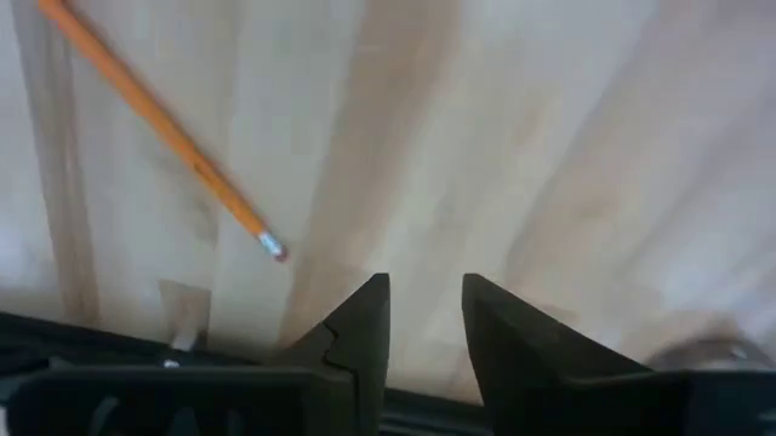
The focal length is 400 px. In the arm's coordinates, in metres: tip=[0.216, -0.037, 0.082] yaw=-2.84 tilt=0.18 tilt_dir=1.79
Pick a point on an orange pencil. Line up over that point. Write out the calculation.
Orange pencil: at (159, 126)
Going straight down, the gripper lands at: (416, 157)
Offset right in the picture ≈ -0.119 m
Offset up in the picture ≈ 0.016 m
Picture right, in the arm's axes = (cos(yaw), sin(yaw)) = (cos(-2.84), sin(-2.84)) = (-0.955, -0.297)
Picture up, in the arm's axes = (-sin(yaw), cos(yaw)) = (0.297, -0.955)
Move = offset right * picture right + offset up * picture up = -0.119 * (-0.955, -0.297) + 0.016 * (0.297, -0.955) = (0.118, 0.020) m
Goal = tip + move = (0.216, -0.037) + (0.118, 0.020) = (0.334, -0.017) m
Distance to move = sqrt(0.118^2 + 0.020^2) = 0.120 m
Lined up before the move (within 0.02 m)? 0.120 >= 0.02, so no
